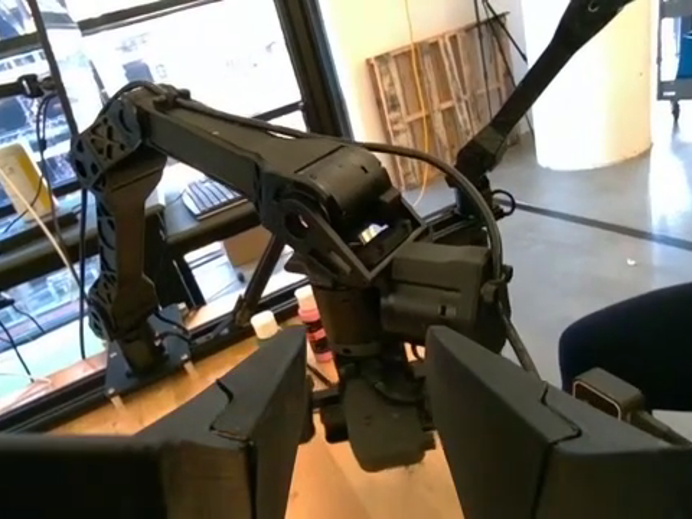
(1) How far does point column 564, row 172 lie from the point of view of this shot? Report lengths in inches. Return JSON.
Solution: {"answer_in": 136.6}
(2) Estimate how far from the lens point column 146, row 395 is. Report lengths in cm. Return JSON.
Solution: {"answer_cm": 63.7}
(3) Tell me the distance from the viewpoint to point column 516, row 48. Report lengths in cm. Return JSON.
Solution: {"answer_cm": 374.3}
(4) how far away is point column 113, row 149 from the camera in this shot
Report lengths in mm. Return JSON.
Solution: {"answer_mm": 395}
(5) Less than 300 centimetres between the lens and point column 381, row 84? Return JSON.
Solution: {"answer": false}
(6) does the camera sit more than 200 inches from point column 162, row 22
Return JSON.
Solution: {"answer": false}
